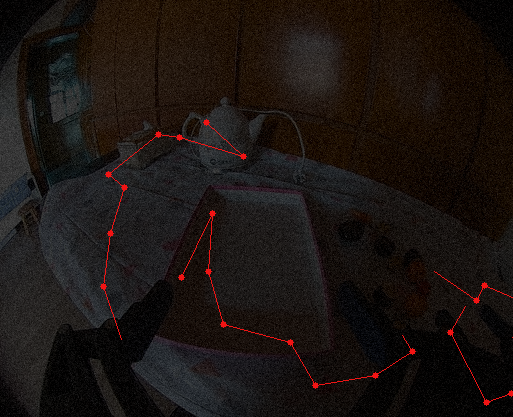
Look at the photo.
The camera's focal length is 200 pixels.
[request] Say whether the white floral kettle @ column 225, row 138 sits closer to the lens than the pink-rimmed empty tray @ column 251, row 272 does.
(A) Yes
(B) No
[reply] (B)
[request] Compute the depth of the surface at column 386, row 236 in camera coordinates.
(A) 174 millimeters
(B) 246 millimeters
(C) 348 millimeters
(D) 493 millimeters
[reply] (C)
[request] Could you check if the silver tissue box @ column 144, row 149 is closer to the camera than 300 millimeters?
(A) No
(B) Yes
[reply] (A)
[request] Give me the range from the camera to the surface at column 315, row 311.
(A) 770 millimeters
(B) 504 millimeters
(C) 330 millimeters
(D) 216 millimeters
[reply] (D)
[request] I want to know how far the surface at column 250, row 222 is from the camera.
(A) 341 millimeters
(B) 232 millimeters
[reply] (A)
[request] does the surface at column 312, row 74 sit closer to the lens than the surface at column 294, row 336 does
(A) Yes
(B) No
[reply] (B)
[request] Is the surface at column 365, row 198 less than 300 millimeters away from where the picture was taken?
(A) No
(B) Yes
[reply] (A)
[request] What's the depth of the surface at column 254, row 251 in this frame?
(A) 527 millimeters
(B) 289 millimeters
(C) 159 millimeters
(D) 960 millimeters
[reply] (B)
